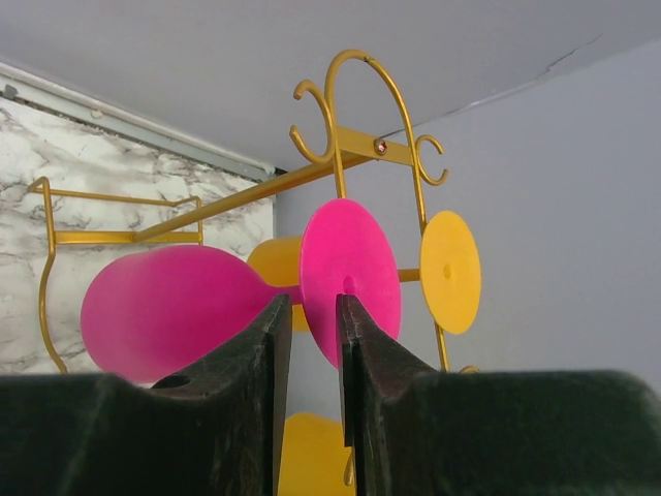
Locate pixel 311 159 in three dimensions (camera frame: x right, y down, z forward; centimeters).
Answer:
(-0.9, -3.7, 16.8)

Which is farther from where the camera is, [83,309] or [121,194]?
[121,194]

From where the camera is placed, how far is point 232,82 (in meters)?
0.433

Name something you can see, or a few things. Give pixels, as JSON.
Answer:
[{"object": "gold wine glass rack", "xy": [356, 103]}, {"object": "pink wine glass", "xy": [170, 310]}]

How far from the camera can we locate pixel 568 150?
17.07 inches

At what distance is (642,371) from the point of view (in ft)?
1.231

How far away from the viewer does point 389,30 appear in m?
0.371

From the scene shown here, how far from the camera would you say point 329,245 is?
0.526ft

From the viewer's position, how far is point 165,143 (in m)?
0.498

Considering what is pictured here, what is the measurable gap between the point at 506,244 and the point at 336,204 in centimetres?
35.6

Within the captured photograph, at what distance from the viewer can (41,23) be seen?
13.33 inches

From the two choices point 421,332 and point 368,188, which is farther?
point 368,188

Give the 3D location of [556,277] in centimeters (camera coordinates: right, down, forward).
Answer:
(23.8, 2.9, 42.9)

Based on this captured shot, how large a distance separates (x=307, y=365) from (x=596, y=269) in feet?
1.315

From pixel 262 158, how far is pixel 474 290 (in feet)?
1.459

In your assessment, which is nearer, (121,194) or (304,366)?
(121,194)

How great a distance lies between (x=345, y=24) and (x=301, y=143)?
257 mm

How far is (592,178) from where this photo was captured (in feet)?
1.370
